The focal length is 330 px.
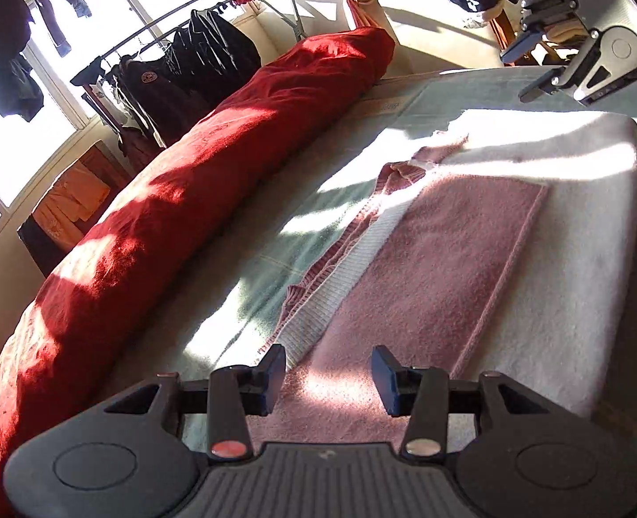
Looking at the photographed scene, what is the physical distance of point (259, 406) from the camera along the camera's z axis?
10.4cm

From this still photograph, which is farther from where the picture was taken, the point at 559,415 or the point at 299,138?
the point at 299,138

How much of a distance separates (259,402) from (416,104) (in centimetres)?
56.0

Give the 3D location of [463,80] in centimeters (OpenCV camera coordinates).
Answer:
(26.0, -32.9, 49.5)

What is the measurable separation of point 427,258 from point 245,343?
0.21 meters

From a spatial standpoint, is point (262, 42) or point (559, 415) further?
point (262, 42)

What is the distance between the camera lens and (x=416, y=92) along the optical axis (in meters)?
0.56

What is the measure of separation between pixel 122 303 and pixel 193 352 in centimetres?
15.7

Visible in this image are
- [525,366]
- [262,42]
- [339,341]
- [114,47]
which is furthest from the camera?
[262,42]

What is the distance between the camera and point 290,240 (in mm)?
436

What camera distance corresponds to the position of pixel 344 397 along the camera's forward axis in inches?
8.54

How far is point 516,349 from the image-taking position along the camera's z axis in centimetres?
16.9

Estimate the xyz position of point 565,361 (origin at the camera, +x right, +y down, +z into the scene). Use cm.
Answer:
(14.2, 5.7, 14.3)

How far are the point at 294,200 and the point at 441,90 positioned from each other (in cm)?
33.5

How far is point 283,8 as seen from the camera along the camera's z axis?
1.96m

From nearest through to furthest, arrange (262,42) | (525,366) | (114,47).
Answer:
(525,366), (114,47), (262,42)

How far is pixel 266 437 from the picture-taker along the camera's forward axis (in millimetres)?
228

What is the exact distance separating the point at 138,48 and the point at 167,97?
3.621 feet

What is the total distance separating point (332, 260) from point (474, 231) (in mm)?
150

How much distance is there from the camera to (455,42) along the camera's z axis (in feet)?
4.47

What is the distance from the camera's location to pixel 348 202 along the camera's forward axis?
41.3cm

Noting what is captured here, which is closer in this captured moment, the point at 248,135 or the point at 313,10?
the point at 248,135

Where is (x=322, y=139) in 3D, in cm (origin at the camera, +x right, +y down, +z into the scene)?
(0.8, -24.0, 63.3)
